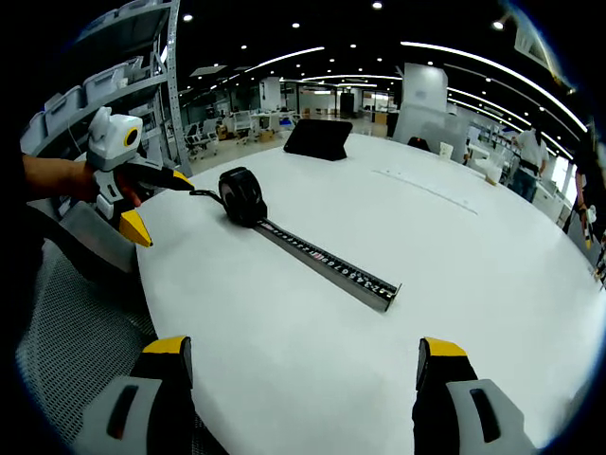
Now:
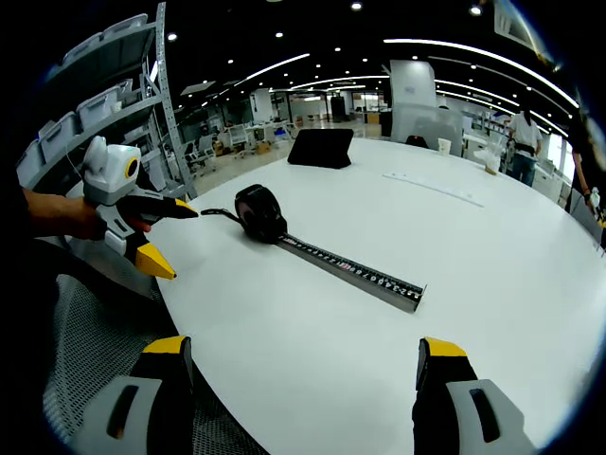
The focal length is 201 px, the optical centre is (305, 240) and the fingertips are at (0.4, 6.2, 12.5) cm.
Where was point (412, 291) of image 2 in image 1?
[385, 289]
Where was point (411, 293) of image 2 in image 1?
[384, 291]
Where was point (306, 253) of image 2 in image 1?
[281, 240]
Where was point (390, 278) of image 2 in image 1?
[363, 273]
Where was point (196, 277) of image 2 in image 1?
[172, 253]
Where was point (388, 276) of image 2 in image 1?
[361, 271]
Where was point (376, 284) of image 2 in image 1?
[347, 278]
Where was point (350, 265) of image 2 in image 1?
[323, 256]
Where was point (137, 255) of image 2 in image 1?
[121, 220]
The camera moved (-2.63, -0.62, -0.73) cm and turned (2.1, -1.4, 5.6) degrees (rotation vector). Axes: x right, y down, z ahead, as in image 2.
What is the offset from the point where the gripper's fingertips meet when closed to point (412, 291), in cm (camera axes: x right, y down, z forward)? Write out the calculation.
In image 1: (385, 289)
Lens distortion: too large to triangulate
Estimated depth ≈ 19.8 cm
Right of the camera ≈ 12.0 cm
Down from the camera ≈ 5.6 cm
Offset = (right, down, depth) - fingertips = (12.0, 5.6, 19.8) - (0.4, 6.2, 12.5) = (11.6, -0.6, 7.3) cm
Between the fingers? no
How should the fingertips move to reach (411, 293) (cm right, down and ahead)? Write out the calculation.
In image 1: (384, 291)
Lens distortion: too large to triangulate
Estimated depth ≈ 19.6 cm
Right of the camera ≈ 11.8 cm
Down from the camera ≈ 5.8 cm
Offset = (right, down, depth) - fingertips = (11.8, 5.8, 19.6) - (0.4, 6.2, 12.5) = (11.4, -0.4, 7.1) cm
Between the fingers? no
